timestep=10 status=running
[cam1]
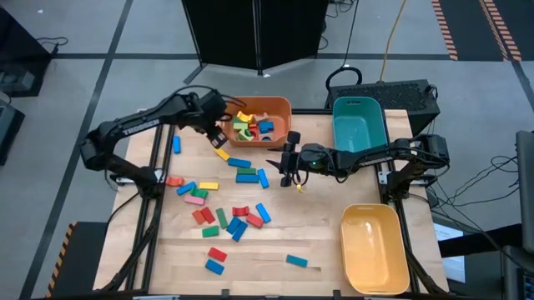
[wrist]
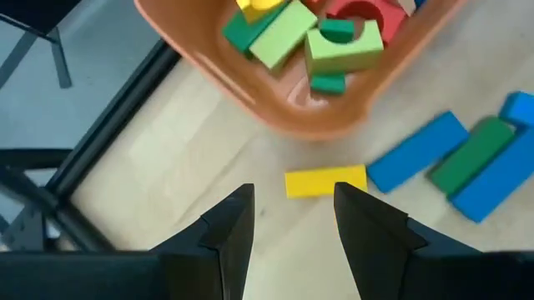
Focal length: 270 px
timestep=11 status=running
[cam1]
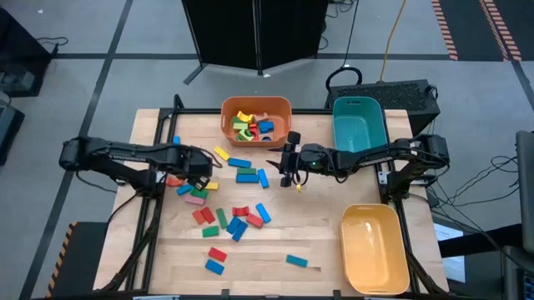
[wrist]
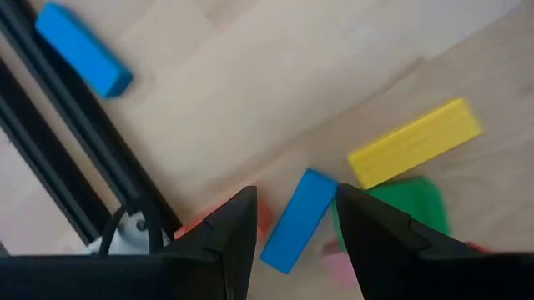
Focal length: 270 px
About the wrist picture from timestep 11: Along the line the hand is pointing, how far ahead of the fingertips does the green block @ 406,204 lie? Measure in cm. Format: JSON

{"estimate_cm": 4.7}

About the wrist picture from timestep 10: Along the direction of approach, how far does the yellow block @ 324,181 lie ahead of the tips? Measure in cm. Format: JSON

{"estimate_cm": 13.7}

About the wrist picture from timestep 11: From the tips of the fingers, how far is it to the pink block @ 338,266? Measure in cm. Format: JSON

{"estimate_cm": 11.8}

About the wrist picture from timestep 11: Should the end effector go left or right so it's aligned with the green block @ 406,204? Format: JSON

{"estimate": "right"}

